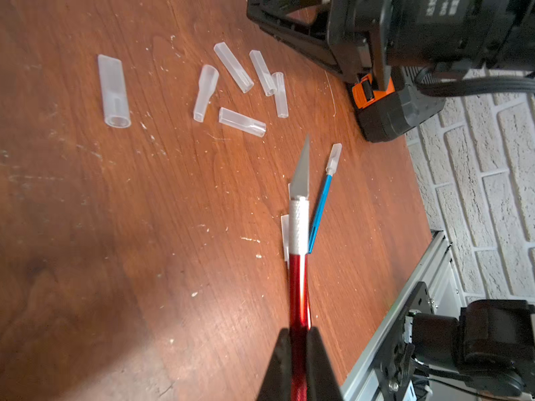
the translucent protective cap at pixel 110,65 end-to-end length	0.044 metres.
